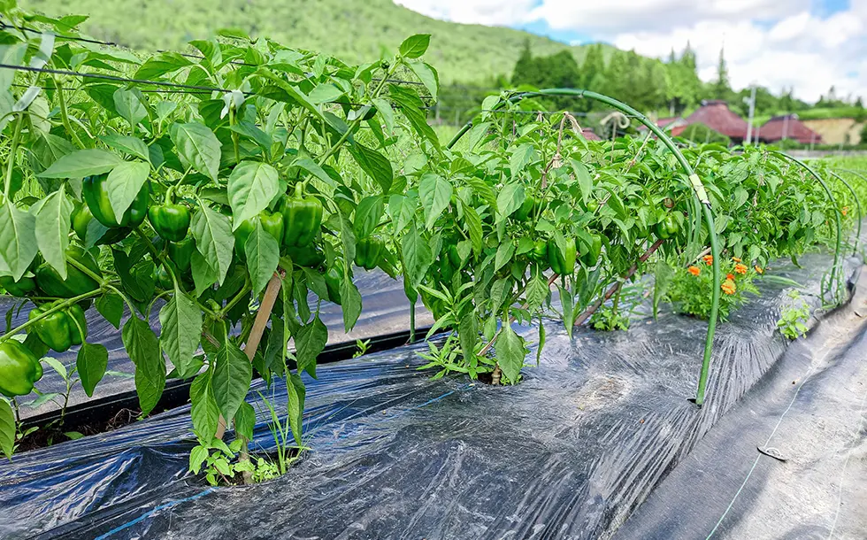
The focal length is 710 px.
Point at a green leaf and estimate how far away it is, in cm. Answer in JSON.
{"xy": [145, 362], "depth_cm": 95.9}
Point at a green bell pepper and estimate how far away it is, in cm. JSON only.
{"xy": [72, 275], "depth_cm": 90.6}
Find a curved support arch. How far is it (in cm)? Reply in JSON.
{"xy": [691, 181], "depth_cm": 145.8}
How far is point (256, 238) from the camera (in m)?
0.875
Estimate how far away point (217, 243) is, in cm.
85.3
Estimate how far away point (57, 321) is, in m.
0.908
